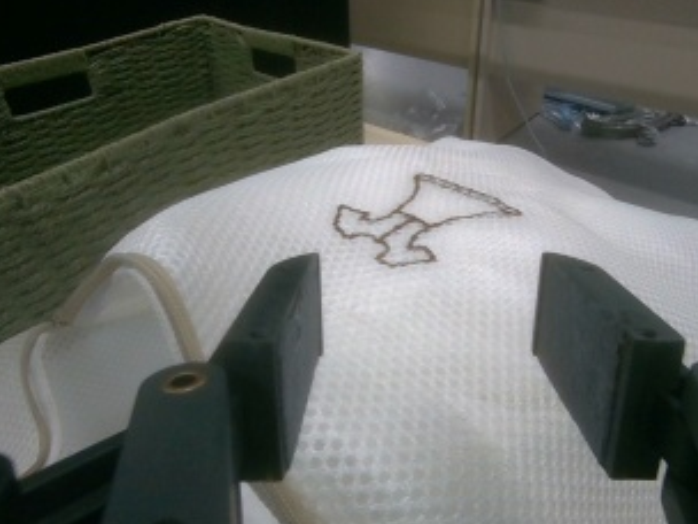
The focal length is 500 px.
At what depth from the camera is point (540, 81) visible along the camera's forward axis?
163.3cm

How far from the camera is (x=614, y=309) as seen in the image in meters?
0.077

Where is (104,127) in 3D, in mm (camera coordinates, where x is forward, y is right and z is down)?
(555, -263, -146)

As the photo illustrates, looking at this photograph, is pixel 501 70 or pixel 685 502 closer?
pixel 685 502

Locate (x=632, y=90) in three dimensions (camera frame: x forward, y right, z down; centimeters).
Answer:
(146.7, 87.6, -52.8)

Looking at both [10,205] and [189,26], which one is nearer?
[10,205]

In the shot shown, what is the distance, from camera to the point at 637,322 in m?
0.073

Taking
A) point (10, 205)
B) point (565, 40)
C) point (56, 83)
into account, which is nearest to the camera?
point (10, 205)

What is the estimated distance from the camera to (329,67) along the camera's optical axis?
1.408 ft

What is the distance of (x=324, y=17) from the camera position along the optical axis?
1093 millimetres

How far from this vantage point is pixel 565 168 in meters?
1.830

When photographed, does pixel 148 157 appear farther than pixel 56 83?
No

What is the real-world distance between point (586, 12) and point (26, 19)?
1431 mm

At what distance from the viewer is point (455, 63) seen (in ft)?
5.702

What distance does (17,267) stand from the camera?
0.307 metres

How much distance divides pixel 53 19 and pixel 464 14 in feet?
4.291

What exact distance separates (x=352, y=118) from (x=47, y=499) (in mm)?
446

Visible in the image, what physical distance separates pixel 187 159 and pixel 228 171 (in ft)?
0.122

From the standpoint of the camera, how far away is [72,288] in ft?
1.095

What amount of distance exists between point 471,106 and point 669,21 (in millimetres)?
653

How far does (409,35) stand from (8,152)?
5.171 feet

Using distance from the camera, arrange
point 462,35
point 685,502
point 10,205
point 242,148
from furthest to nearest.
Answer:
point 462,35
point 242,148
point 10,205
point 685,502

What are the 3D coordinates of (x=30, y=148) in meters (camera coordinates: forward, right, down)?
(0.513, -0.314, -0.113)
